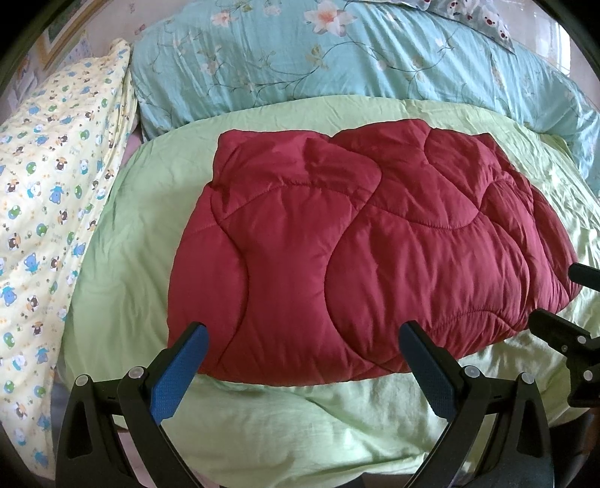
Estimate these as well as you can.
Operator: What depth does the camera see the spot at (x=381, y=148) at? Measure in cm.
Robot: Maybe 29.7 centimetres.
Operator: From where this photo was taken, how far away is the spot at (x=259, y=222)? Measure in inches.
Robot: 9.6 inches, roughly.
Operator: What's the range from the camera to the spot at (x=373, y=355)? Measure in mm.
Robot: 178 millimetres or so.
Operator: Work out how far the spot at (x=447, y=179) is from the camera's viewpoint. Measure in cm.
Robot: It's about 24.5 centimetres away.
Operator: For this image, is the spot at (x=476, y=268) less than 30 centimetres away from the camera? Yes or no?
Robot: yes
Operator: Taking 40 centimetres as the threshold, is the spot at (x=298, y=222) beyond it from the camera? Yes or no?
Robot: no
